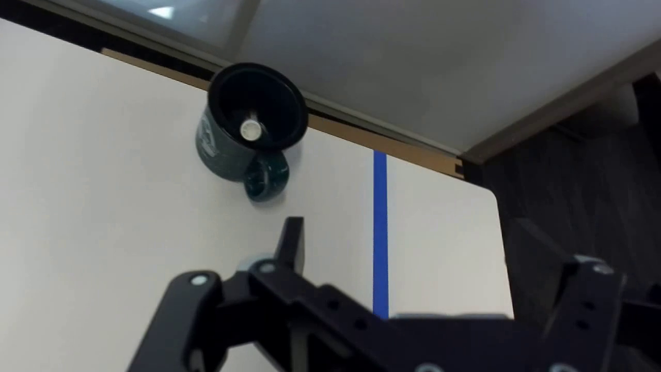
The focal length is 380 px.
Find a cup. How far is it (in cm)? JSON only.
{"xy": [224, 150], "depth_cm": 37.6}
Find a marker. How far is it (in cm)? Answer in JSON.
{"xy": [251, 129], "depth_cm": 34.9}
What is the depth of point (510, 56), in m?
1.313
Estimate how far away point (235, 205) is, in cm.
42.3
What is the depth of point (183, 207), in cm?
39.4
